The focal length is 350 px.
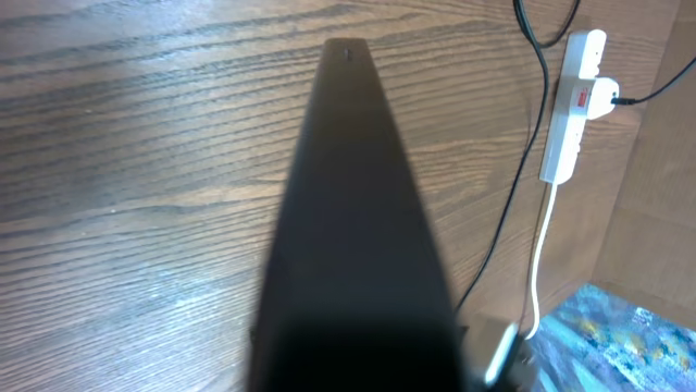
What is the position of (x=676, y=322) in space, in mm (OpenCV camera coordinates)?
(703, 270, 751)

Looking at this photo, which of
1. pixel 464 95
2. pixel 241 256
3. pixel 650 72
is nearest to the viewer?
pixel 241 256

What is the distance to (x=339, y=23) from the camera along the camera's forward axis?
0.852 feet

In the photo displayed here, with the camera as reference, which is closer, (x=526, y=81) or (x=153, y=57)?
(x=153, y=57)

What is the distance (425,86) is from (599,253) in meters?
0.780

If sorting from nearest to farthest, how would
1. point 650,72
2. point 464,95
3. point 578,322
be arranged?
1. point 464,95
2. point 650,72
3. point 578,322

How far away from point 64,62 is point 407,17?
0.240m

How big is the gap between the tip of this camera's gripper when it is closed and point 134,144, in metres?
0.179

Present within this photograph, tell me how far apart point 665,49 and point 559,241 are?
432 millimetres

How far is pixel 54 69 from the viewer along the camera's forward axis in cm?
17.5

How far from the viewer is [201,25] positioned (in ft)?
0.680

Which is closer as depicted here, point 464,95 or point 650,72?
point 464,95

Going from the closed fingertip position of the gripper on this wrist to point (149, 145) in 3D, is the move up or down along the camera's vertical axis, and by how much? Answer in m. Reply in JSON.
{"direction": "up", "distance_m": 0.064}

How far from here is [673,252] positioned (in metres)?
0.734

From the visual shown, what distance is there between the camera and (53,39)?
17.2 centimetres

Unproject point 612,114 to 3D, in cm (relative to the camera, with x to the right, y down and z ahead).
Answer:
(47.6, -14.8, 63.1)

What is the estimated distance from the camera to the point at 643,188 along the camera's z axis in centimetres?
75.9

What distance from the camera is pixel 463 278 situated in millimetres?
490

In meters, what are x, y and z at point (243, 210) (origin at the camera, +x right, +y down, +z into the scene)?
(-0.078, 0.010, 0.261)

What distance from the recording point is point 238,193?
25.4 cm

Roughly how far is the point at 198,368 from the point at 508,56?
0.434 meters

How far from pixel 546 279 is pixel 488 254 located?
0.262 metres

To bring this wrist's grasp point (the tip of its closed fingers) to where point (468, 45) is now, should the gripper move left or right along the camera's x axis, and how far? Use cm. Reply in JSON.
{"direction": "right", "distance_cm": 11.9}

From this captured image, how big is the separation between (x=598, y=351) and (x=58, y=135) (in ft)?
3.702

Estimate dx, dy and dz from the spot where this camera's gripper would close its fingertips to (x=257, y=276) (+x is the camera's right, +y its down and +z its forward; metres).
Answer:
(-0.073, 0.030, 0.191)

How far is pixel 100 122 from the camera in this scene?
0.193 meters

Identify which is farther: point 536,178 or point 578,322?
point 578,322
